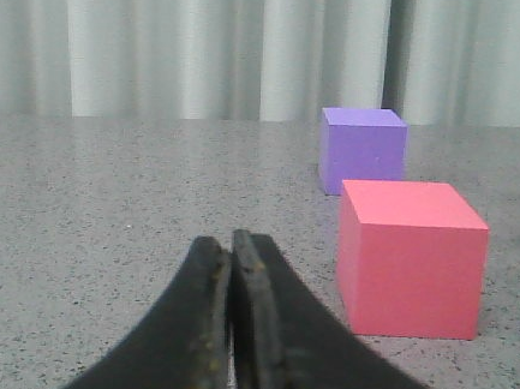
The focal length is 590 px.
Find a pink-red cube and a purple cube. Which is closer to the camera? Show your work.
Pink-red cube: at (411, 239), depth ≈ 28.0 cm
Purple cube: at (363, 142), depth ≈ 46.8 cm
Depths: 28.0 < 46.8
Answer: pink-red cube
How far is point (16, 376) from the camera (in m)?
0.26
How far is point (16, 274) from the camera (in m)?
0.35
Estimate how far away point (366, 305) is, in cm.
29.2
